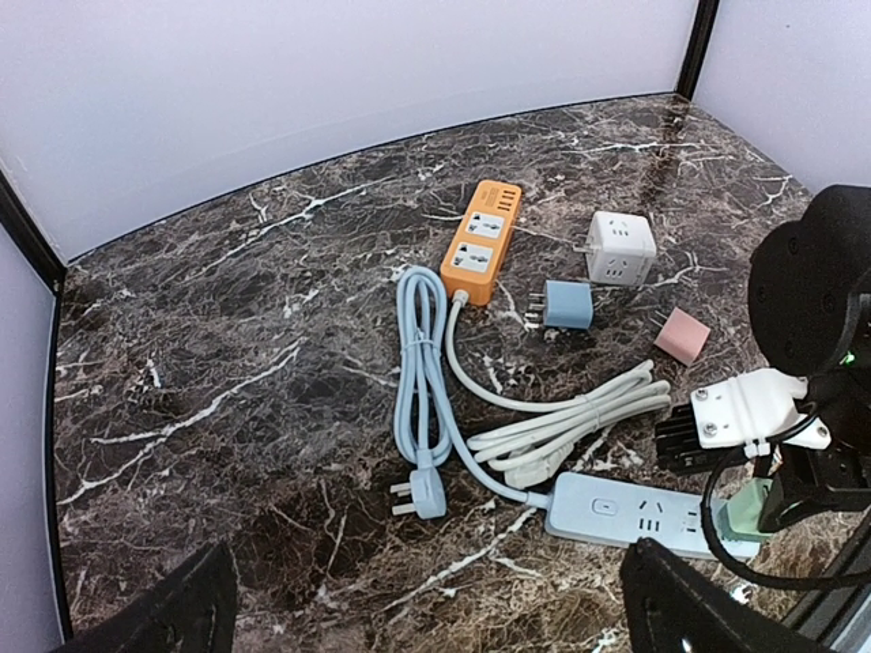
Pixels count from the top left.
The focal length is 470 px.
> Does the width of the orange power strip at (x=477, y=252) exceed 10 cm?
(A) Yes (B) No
B
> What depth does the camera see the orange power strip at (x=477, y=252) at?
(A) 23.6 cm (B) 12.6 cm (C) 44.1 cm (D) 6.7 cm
C
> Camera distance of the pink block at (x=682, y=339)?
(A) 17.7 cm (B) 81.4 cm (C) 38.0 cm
C
